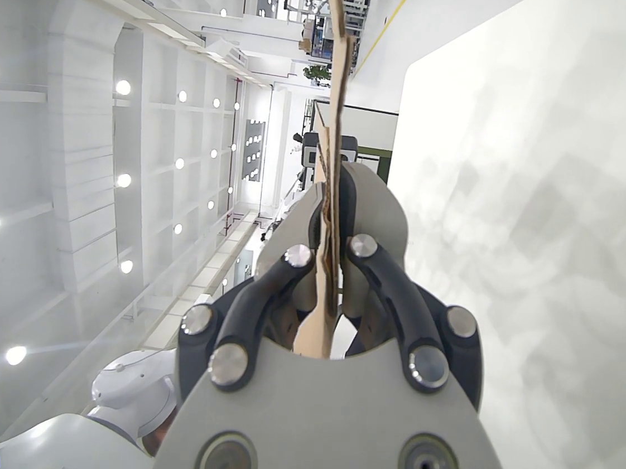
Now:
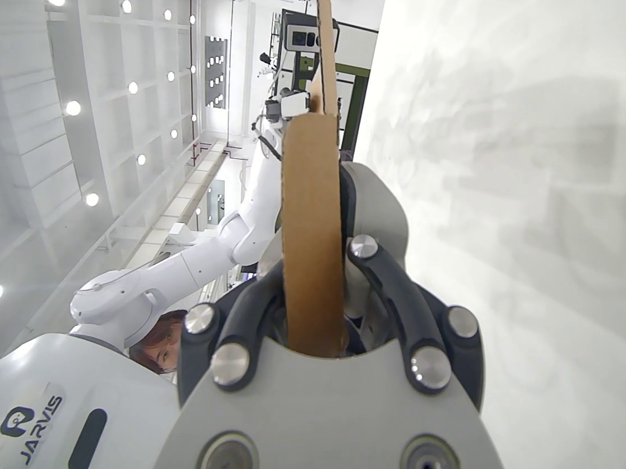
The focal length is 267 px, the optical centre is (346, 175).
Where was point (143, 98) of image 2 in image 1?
[187, 173]
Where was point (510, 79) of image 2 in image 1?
[520, 178]
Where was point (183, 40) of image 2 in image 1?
[228, 123]
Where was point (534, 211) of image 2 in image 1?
[560, 315]
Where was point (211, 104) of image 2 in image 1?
[247, 178]
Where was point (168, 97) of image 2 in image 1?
[209, 172]
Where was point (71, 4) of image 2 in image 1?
[135, 93]
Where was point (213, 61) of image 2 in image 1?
[252, 140]
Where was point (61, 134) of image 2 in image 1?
[109, 203]
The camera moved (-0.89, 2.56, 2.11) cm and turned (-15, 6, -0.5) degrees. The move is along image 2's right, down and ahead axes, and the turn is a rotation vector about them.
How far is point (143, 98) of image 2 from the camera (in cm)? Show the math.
Match in image 1: (187, 173)
Lens distortion: too large to triangulate
Depth by eye ~ 488.3 cm
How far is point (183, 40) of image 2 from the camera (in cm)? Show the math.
Match in image 1: (228, 123)
Lens distortion: small
Without the rotation = (228, 123) rotated by (15, -6, 0.5) degrees = (180, 38)
Parallax in x = 180 - 183 = -3 px, too small to triangulate
Depth by eye ~ 579.5 cm
